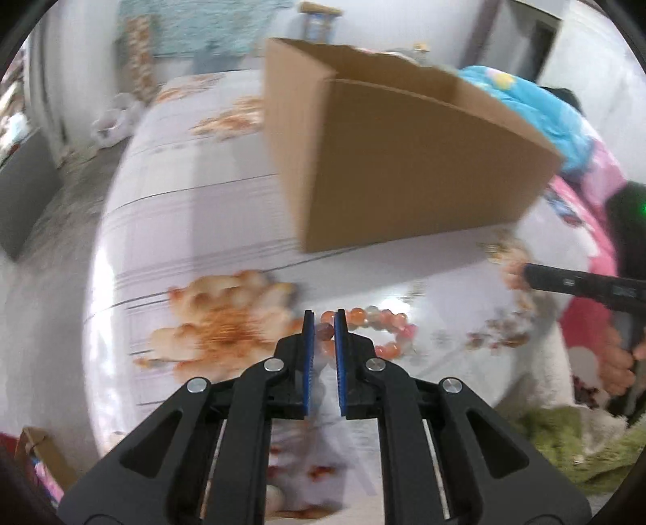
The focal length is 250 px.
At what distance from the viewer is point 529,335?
15.8cm

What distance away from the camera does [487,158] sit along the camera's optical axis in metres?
0.138

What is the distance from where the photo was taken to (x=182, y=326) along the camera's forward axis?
12.2 cm

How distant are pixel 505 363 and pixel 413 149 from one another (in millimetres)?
169

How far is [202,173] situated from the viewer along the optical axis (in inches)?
8.02

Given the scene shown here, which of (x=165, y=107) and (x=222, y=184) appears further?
(x=165, y=107)

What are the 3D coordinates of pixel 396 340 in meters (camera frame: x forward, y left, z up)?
(0.144, -0.044, -0.052)

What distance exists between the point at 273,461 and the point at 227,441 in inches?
2.89

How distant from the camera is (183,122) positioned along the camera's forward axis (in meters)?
0.263

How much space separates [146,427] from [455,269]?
0.218 m

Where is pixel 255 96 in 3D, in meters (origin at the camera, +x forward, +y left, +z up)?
(0.343, 0.116, 0.270)

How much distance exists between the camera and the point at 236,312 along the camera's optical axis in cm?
13.6

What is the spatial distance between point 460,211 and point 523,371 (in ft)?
0.488

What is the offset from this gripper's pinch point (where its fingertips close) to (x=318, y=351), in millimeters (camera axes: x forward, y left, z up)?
(3, 3, -18)

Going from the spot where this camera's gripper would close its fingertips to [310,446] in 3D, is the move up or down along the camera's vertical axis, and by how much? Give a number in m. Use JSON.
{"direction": "down", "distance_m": 0.062}

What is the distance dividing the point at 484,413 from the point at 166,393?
0.142 metres

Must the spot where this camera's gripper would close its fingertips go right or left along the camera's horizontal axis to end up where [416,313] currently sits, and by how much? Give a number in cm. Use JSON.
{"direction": "right", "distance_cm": 6.2}

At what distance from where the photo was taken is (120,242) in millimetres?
144

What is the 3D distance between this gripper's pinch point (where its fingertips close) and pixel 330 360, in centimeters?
2.4

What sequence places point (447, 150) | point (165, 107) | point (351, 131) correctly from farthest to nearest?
point (165, 107), point (447, 150), point (351, 131)

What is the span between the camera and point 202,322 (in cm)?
12.7

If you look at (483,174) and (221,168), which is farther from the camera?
(221,168)

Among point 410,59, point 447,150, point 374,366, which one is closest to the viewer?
point 374,366

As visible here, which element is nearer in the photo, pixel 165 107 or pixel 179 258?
pixel 179 258

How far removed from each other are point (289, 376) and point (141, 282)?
0.127 metres

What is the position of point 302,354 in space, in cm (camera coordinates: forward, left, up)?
(8.5, 0.8, -3.5)

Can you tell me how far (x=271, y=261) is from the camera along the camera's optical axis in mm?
163
